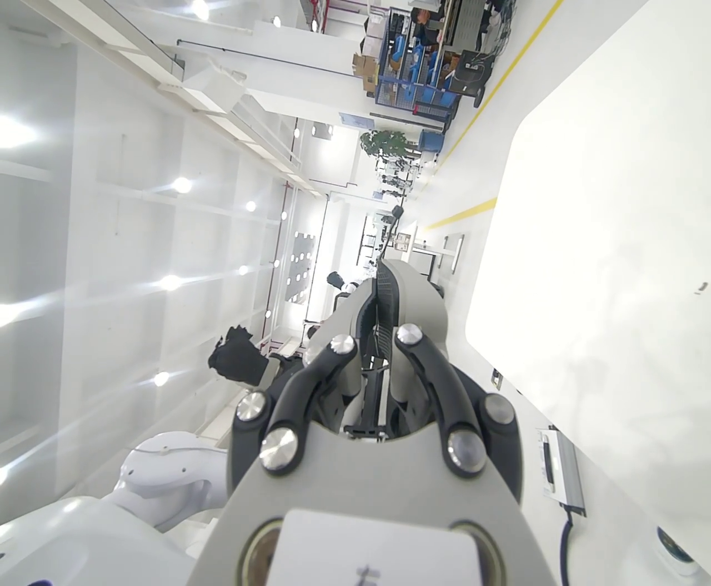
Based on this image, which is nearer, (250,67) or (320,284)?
(250,67)

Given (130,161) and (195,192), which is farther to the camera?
(195,192)

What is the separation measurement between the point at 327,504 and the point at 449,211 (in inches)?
153.59

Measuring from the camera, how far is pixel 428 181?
5.539m

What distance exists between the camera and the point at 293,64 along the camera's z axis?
14.429 ft

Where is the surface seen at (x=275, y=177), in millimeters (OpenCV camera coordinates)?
(-3114, -2965, 7577)

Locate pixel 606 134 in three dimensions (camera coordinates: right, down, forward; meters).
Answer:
(0.327, -0.200, 0.352)

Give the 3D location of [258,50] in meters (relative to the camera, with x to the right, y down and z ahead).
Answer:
(-2.081, -3.908, 4.327)

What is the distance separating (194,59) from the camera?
14.026 ft

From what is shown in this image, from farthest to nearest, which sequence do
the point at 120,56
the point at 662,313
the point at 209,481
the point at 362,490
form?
the point at 120,56 > the point at 209,481 > the point at 662,313 > the point at 362,490

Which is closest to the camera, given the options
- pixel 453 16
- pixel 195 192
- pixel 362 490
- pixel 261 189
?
pixel 362 490

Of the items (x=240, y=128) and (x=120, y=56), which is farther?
(x=240, y=128)

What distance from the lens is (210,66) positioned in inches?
165.25

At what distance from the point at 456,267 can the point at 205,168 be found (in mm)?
5663

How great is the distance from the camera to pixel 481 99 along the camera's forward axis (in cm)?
329.4

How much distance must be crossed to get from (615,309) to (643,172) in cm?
16.5

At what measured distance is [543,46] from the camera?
1.989m

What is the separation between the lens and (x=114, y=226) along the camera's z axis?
3.938 meters

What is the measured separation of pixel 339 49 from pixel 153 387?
7058 mm

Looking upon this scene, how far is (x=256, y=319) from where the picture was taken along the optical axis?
23.373 feet

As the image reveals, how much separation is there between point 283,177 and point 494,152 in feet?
22.463

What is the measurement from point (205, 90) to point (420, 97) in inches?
144.61

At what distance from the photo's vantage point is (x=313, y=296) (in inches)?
301.76
